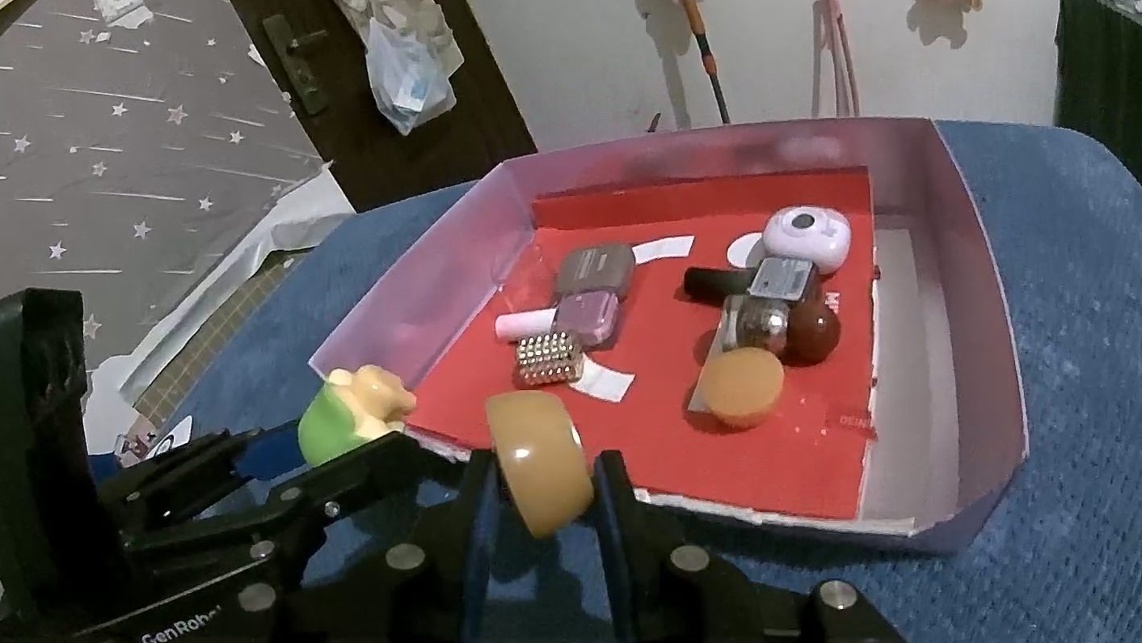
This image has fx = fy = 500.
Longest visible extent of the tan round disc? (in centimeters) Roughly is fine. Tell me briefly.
Around 4 cm long.

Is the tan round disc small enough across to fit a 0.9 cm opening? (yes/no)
no

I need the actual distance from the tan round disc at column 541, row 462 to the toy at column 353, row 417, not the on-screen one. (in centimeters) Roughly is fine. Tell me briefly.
About 8 cm.

